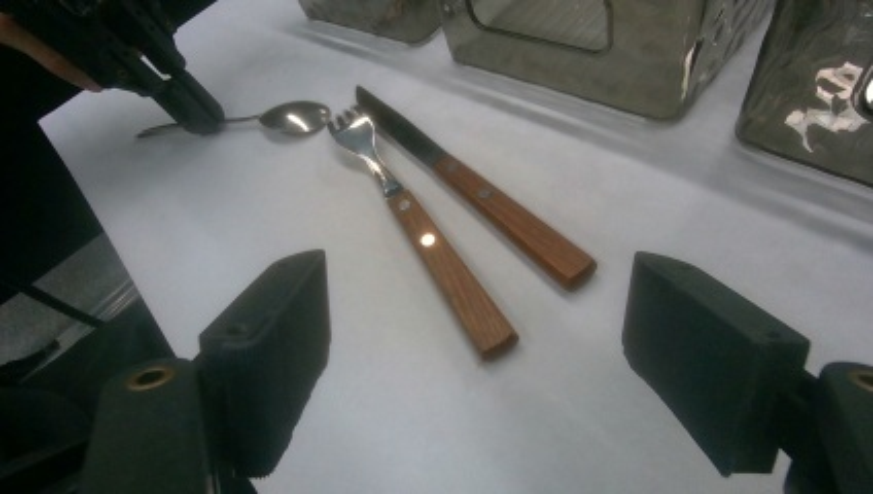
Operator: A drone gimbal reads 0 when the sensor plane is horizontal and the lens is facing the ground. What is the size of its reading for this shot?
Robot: 38 deg
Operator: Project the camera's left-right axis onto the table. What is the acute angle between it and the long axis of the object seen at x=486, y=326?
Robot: 61 deg
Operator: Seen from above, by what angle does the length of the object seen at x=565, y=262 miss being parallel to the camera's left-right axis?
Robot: 55 deg
